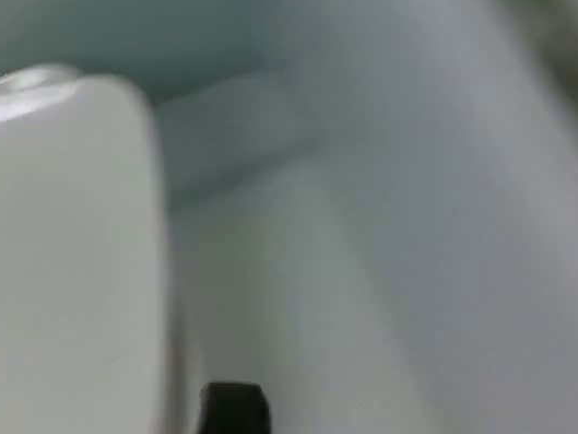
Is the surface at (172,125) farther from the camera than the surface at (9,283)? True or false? True.
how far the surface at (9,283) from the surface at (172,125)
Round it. 14 cm.
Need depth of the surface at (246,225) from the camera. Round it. 48 cm.
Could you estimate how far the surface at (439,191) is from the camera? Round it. 37 cm.
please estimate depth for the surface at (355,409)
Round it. 42 cm.
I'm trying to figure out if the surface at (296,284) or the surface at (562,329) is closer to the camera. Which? The surface at (562,329).
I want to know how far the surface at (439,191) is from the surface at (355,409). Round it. 11 cm.
